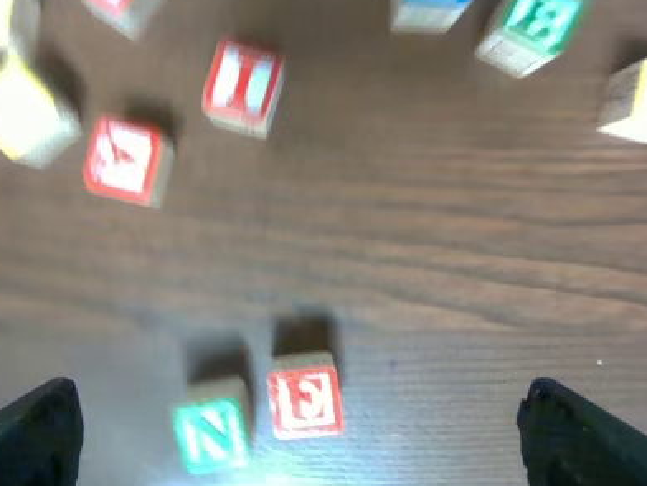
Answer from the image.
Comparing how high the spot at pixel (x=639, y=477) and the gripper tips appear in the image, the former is lower.
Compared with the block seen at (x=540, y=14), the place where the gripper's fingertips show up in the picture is lower.
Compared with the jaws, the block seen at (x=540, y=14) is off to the right.
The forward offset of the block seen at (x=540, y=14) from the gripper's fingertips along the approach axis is 0.183 m.
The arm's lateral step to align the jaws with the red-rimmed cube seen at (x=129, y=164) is 0.072 m left.
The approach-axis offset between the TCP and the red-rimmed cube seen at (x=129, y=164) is 0.150 m.
